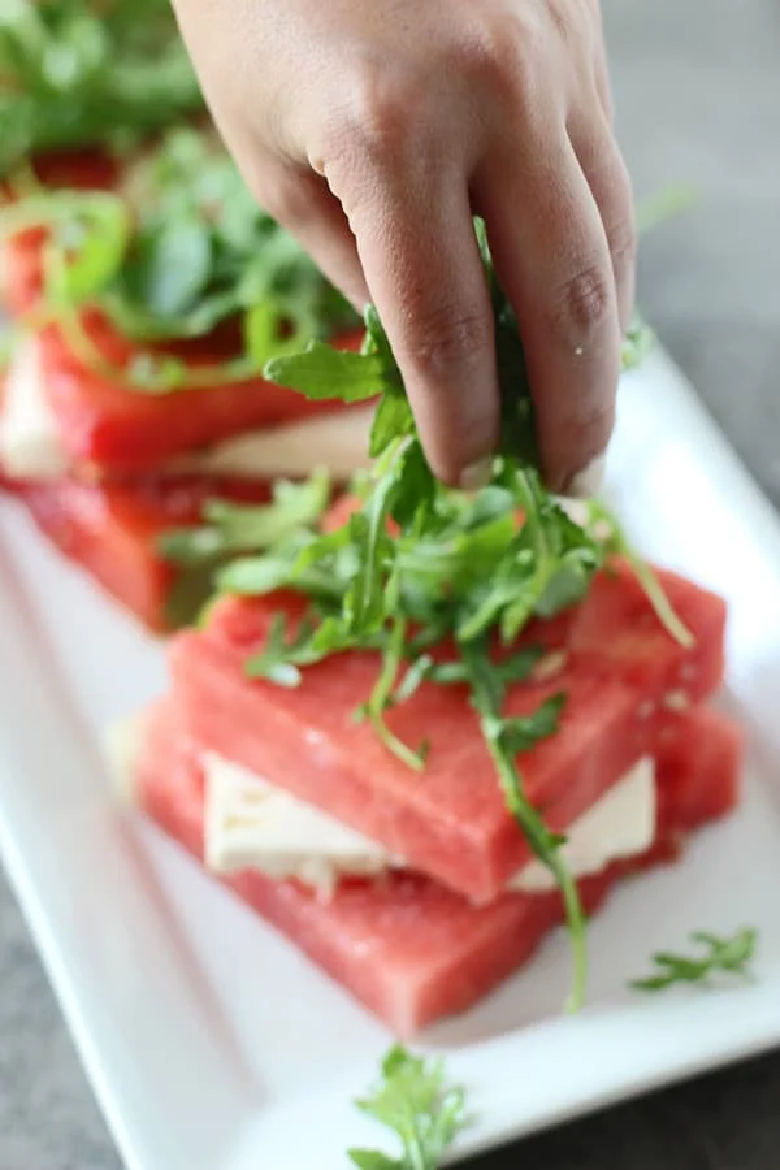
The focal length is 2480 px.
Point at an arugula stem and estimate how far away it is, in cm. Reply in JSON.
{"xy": [525, 809], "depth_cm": 41.1}
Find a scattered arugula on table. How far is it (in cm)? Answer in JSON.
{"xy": [702, 962], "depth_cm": 42.0}
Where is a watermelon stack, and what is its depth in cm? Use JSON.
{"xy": [454, 800], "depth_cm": 41.6}
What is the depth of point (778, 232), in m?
0.607
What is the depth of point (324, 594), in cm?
44.4
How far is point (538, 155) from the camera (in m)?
0.347
